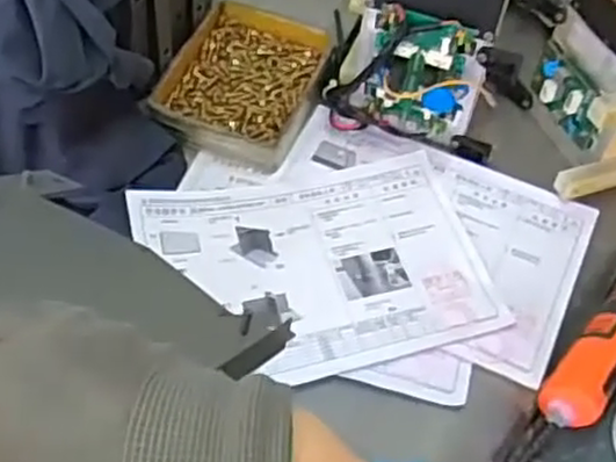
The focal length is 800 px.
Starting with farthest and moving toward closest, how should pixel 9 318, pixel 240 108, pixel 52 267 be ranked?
pixel 240 108
pixel 52 267
pixel 9 318

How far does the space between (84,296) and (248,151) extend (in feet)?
0.967

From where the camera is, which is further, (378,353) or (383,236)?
(383,236)

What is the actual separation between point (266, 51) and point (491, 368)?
0.421m

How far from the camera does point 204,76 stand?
2.757ft

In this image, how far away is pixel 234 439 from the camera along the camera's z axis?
249 mm

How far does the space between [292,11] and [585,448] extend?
0.681 metres

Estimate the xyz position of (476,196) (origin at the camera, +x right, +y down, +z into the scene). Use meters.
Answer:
(0.163, -0.034, 0.779)

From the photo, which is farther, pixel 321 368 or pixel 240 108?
pixel 240 108

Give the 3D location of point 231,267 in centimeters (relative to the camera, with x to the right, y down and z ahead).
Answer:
(-6.7, 3.1, 70.9)

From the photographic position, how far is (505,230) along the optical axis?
0.754 m

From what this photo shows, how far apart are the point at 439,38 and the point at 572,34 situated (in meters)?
0.159

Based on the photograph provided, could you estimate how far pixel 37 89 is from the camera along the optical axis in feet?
2.018

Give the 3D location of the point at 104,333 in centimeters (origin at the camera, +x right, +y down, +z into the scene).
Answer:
(-7.1, 3.6, 28.6)

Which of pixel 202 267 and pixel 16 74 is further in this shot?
pixel 202 267

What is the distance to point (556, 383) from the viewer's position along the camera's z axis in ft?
2.091

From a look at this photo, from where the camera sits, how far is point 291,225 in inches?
29.32

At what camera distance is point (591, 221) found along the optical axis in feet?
2.504

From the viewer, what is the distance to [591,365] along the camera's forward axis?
25.25 inches

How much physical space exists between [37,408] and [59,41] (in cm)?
43.8

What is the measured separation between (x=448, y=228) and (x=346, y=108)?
6.66 inches

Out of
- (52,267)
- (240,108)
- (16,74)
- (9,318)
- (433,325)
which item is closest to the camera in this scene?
(9,318)

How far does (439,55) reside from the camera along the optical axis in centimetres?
72.6
